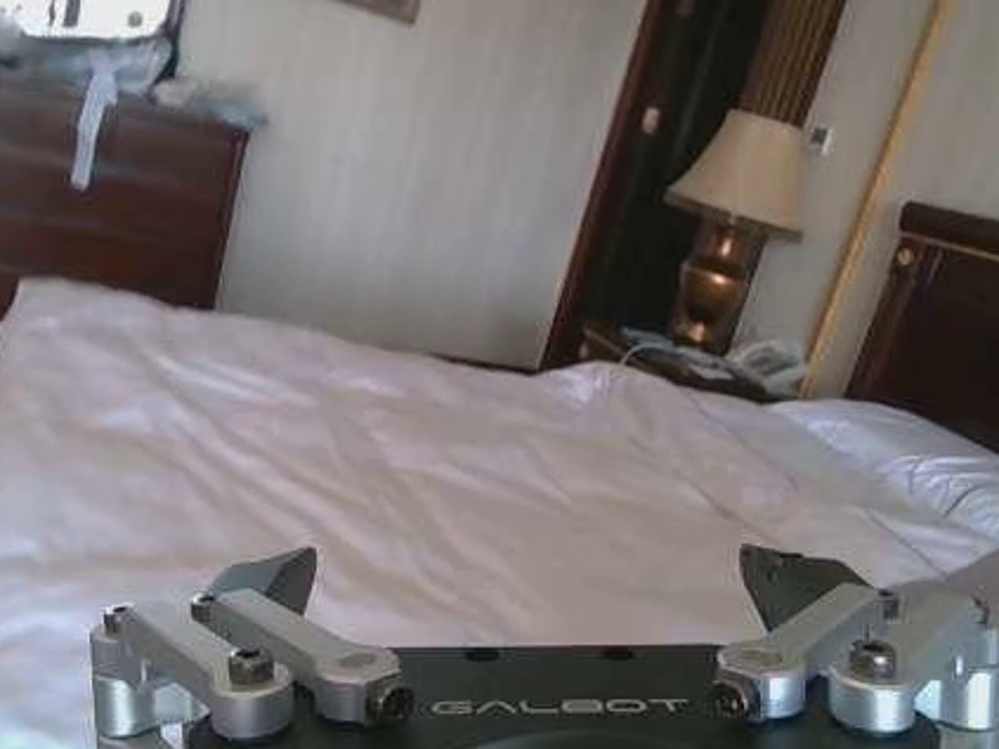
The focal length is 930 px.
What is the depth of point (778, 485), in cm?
152.3
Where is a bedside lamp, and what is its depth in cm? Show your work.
Position in the image: (742, 185)
Edge pixels: (676, 304), (787, 124)
Size in the image = √((787 - 676)² + (304 - 124)²) = 211 px
True size ≈ 63.9 cm
Distance = focal length × true size / size in the image = 930 × 63.9 / 211 = 281.6 cm
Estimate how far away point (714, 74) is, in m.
3.945
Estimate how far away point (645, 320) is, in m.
4.143
